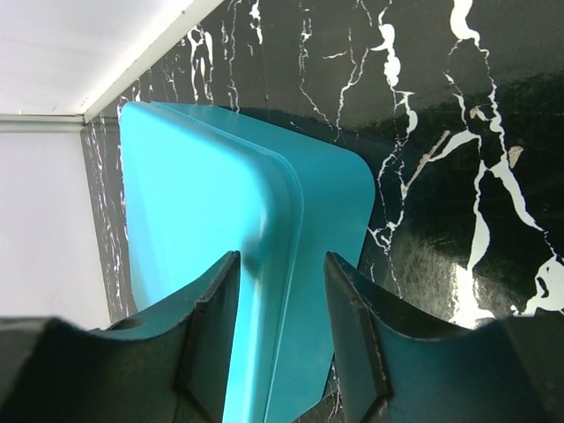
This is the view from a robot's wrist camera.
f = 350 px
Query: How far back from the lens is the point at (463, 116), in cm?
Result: Around 14.0 centimetres.
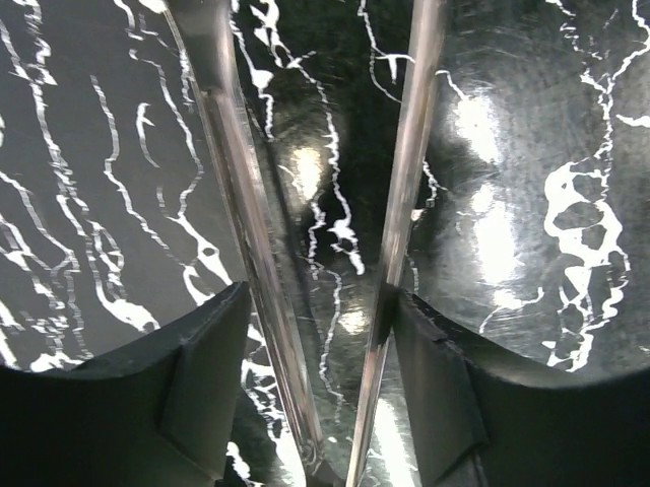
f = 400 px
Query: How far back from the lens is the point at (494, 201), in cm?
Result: Around 15.6 centimetres.
